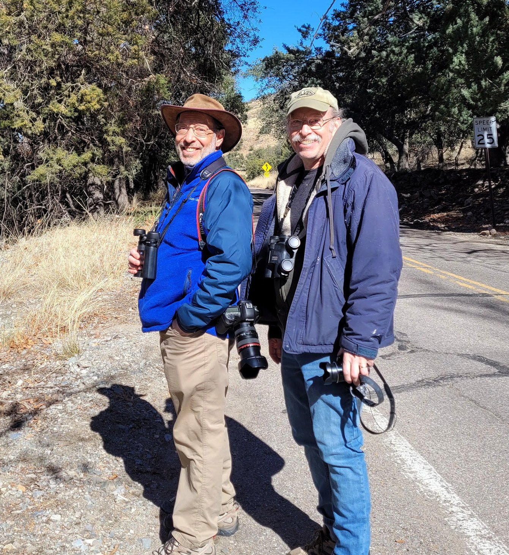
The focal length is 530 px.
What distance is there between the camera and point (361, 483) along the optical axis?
2250 millimetres

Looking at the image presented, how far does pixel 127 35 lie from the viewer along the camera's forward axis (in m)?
13.2

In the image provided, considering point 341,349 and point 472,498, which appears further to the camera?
point 472,498

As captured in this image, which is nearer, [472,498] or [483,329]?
[472,498]

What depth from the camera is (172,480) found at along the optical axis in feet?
10.9

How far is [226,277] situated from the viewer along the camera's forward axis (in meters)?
2.33

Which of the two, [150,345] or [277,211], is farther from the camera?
[150,345]

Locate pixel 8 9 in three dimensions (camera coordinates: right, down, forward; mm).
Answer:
(-5628, -6132, 12156)

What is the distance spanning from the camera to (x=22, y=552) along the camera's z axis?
2.58m

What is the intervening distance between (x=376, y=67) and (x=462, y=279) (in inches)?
567

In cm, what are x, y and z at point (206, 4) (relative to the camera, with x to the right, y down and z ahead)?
(-148, -838, 1630)

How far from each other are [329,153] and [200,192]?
635 millimetres

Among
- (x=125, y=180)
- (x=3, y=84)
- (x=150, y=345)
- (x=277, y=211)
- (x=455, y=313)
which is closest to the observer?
(x=277, y=211)

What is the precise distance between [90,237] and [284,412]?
269 inches

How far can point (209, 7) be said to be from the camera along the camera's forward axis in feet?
53.7

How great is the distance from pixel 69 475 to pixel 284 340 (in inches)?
71.3

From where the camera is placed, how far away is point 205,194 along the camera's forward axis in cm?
247

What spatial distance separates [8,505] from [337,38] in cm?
2431

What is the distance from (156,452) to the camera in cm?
361

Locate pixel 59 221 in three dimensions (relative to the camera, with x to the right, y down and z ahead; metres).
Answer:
(-4.80, -1.37, 13.05)

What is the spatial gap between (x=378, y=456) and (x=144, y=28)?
13.7 m

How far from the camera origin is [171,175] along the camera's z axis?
2.85 metres

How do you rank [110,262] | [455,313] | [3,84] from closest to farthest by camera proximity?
[455,313] → [110,262] → [3,84]
